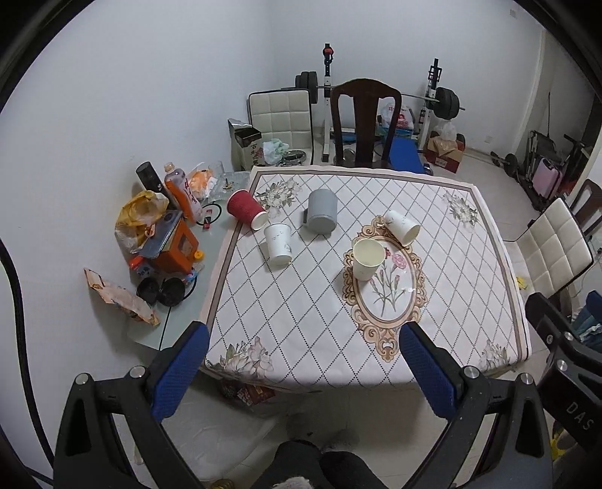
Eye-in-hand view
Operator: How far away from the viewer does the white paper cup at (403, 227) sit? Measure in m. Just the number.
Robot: 0.562
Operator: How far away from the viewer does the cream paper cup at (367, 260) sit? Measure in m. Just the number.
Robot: 0.490
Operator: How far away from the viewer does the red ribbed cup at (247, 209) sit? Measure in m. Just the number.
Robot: 0.627
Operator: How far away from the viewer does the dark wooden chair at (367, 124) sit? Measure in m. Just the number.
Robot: 1.171
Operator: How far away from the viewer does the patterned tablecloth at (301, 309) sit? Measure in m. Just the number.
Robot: 0.524
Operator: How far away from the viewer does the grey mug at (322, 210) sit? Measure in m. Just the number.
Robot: 0.588
